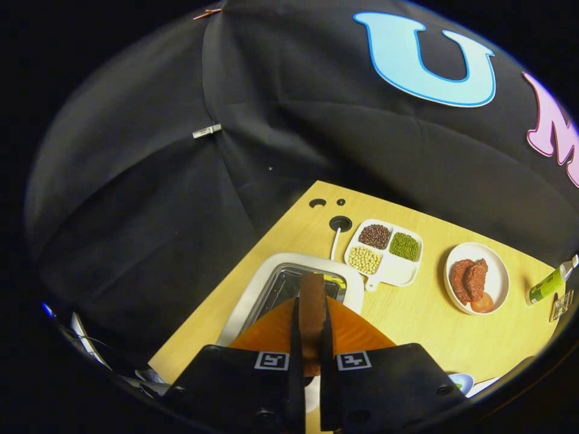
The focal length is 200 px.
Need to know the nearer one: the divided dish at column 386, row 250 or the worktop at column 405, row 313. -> worktop
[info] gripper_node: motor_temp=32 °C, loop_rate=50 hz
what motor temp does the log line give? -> 32 °c
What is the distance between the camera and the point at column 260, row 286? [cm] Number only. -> 19.7
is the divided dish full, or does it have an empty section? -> one section is empty
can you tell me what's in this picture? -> a fisheye view from a gripper over a light wooden table with food dishes and a metal-looking tray on it, with black fabric and big letters behind.
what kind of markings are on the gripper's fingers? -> black and white square tag markers
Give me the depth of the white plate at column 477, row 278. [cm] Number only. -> 24.9
